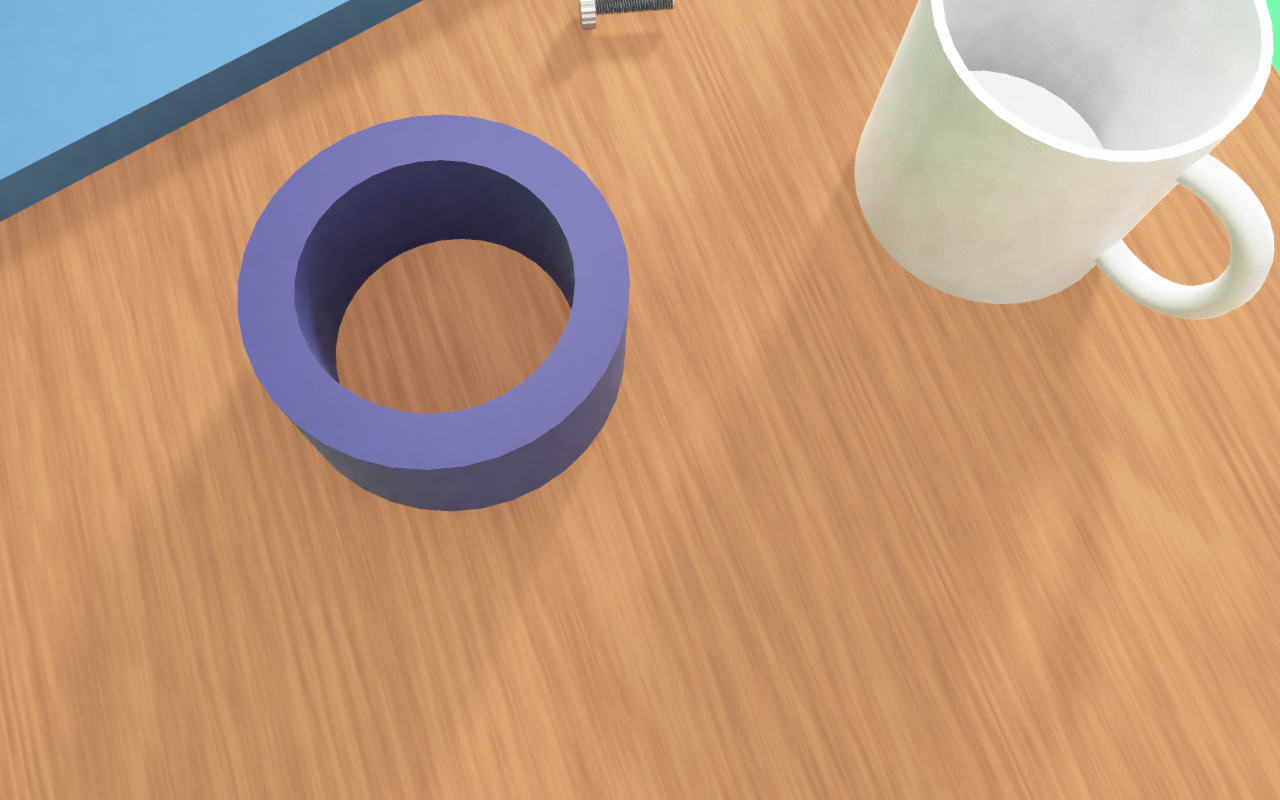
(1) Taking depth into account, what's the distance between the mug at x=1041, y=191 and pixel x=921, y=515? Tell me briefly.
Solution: Best guess: 102mm.
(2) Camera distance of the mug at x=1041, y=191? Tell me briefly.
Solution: It's roughly 280mm from the lens.
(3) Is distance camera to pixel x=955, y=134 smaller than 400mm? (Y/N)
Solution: Y
